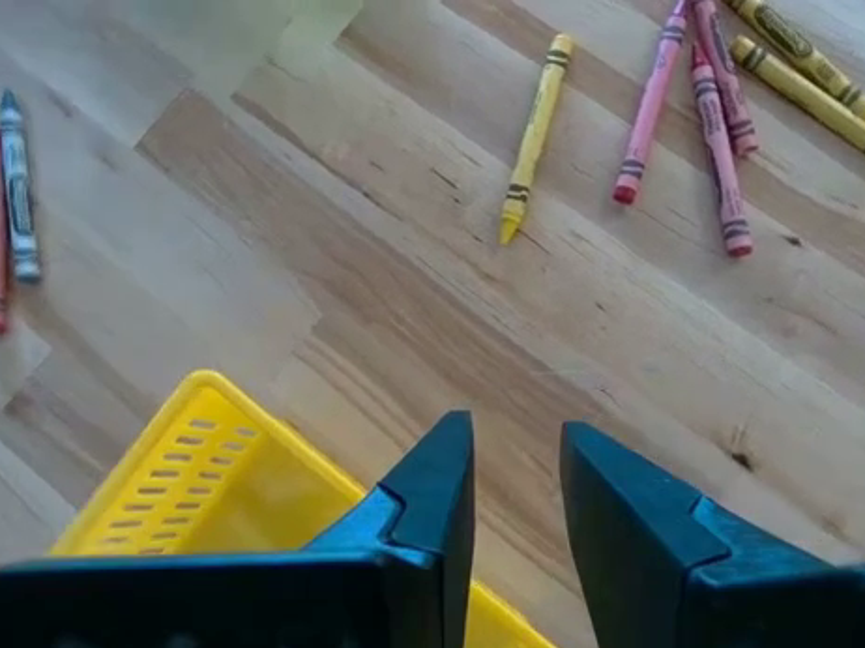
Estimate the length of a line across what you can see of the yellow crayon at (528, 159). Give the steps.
True span ≈ 9.4 cm
Endpoints: (504, 244), (565, 36)
Span in the image = √((565 - 504)² + (244 - 36)²) = 217 px
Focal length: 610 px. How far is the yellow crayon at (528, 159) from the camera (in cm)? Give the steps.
Depth = focal length × true span / span in the image = 610 × 9.4 / 217 = 26.4 cm
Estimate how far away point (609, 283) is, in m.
0.246
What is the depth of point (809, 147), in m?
0.246
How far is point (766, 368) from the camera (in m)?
0.236
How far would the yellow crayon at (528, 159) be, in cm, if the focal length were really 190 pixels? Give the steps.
Depth = focal length × true span / span in the image = 190 × 9.4 / 217 = 8.2 cm
